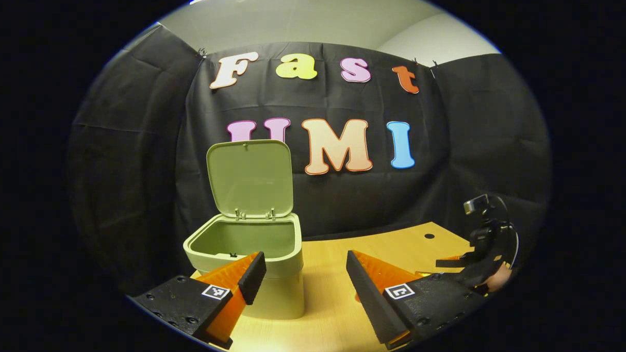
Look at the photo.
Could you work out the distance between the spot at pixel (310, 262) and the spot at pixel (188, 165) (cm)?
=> Straight line: 76.7 cm.
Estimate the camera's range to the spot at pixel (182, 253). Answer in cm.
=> 58.4 cm or so.
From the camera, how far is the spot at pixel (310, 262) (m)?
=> 0.516 m from the camera.
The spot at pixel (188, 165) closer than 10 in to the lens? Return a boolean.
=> false
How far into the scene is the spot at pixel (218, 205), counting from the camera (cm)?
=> Roughly 32.0 cm.
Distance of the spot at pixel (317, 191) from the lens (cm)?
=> Roughly 74.6 cm from the viewpoint.
